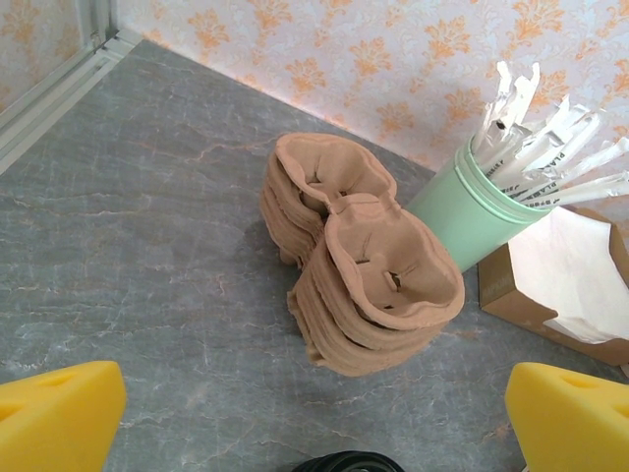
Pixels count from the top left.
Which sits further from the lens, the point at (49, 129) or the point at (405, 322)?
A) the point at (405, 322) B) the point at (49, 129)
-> B)
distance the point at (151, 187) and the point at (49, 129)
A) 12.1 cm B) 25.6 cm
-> A)
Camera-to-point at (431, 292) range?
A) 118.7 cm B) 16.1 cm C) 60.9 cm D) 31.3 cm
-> D)
